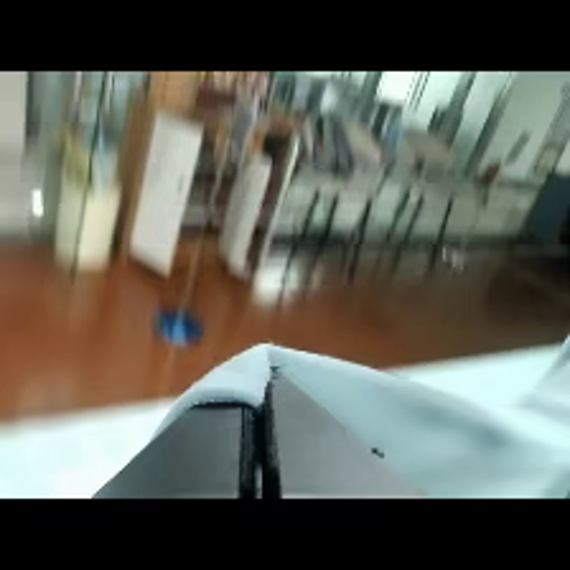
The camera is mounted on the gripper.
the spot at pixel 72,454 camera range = 3.0 feet
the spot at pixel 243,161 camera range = 12.2 feet
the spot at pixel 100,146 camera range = 11.1 feet
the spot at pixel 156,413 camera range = 3.5 feet
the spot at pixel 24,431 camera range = 3.1 feet
